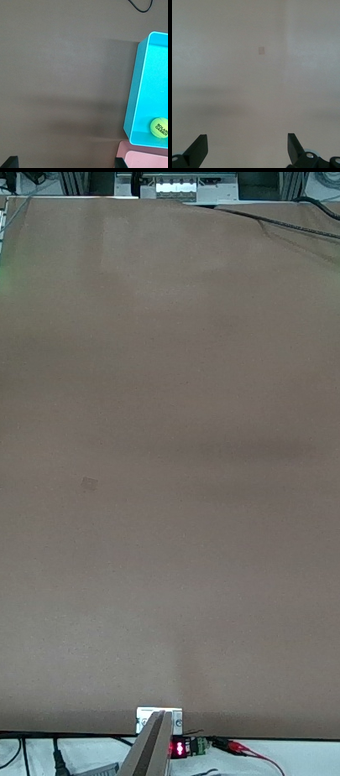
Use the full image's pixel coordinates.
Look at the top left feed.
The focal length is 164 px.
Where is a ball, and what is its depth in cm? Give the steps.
Position in the image: (161, 127)
Opposite edges: (161, 117), (161, 138)
Apparent size = 138 - 117 = 21 px
Physical size: about 6.9 cm
Distance from the camera = focal length * physical size / apparent size = 164 * 6.9 / 21 = 53.9 cm
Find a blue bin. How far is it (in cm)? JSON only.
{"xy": [134, 105], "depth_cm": 48.2}
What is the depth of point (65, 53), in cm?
53.5
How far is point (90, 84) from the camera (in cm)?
55.3
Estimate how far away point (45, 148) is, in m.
0.587
